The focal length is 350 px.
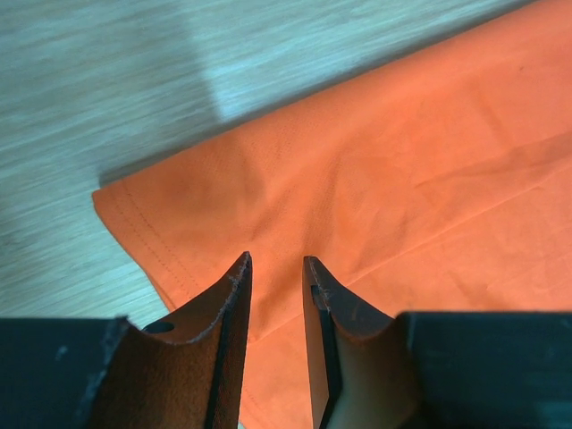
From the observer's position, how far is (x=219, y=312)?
3.29 inches

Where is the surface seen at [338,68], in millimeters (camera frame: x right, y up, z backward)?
(26, 74, -175)

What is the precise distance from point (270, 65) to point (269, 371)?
197 millimetres

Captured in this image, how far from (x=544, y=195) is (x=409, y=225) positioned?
120 mm

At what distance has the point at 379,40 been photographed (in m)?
0.175

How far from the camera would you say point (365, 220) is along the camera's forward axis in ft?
0.715

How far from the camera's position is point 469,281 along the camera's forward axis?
27.6 cm

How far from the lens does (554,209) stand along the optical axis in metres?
0.273

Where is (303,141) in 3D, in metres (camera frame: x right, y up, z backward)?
(0.009, 0.038, -0.181)

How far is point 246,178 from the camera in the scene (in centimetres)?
17.7

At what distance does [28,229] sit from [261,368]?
16.4 centimetres

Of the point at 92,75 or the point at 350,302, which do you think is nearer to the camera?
the point at 350,302

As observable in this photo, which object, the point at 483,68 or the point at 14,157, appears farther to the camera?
the point at 483,68

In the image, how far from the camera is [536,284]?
1.009 ft

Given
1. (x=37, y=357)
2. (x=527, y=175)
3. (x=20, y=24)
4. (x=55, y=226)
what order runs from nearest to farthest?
(x=37, y=357), (x=20, y=24), (x=55, y=226), (x=527, y=175)

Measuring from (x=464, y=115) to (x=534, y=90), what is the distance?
0.054 meters

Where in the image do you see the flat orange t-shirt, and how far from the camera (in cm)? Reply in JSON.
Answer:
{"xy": [402, 161], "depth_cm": 20.9}

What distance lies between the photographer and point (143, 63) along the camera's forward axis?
0.483 ft
